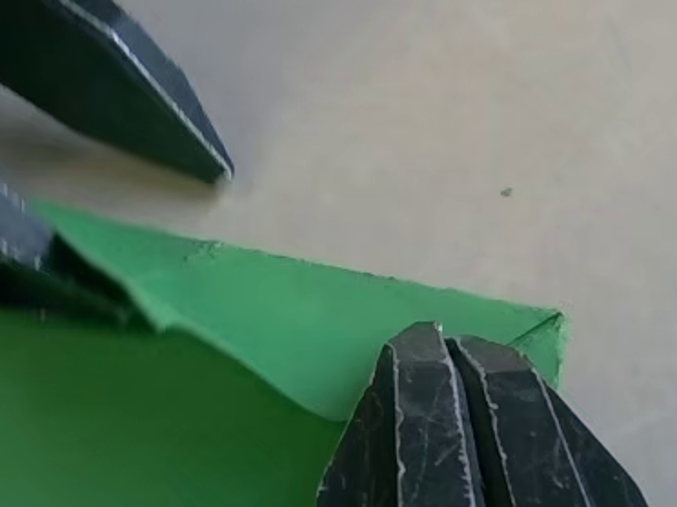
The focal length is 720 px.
Could you estimate how far the spot at pixel 623,88 is from the camera in millimetres?
About 137 mm.
how far is the spot at pixel 506,317 from the spot at pixel 434,77 in real life
In millimetres, please.
About 56 mm.
the spot at pixel 273,369 vs the spot at pixel 434,77, which is further away
The spot at pixel 434,77.
The spot at pixel 33,291 — depth in millimetres?
About 99 mm.
Give me the depth of the spot at pixel 506,317. In millimetres, please.
About 111 mm.
Find the distance between the spot at pixel 432,500 and the camera. In millimetres, please.
About 61 mm.
